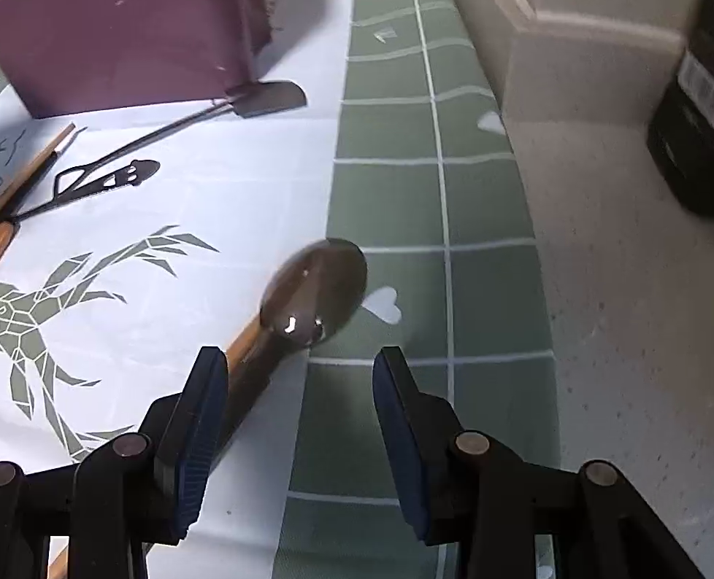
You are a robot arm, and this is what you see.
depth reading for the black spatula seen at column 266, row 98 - 23 centimetres
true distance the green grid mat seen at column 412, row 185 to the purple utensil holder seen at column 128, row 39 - 17 centimetres
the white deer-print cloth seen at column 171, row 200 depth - 20 centimetres
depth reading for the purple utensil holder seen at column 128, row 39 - 19 centimetres
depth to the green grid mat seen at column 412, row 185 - 19 centimetres
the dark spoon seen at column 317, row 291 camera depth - 17 centimetres
